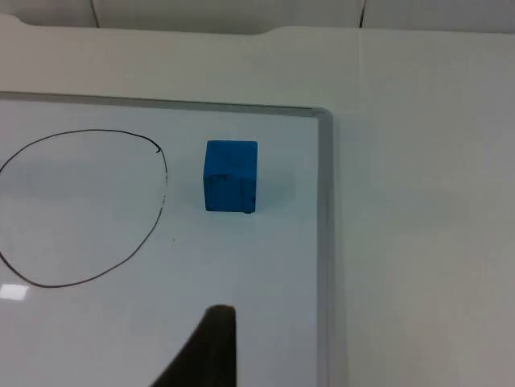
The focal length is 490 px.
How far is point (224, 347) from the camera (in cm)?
9.5
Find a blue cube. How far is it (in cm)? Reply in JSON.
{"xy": [231, 160], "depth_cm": 46.0}
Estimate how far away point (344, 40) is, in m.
0.688
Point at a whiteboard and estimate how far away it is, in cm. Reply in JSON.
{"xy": [81, 195], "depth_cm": 50.1}
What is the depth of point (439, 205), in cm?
48.9
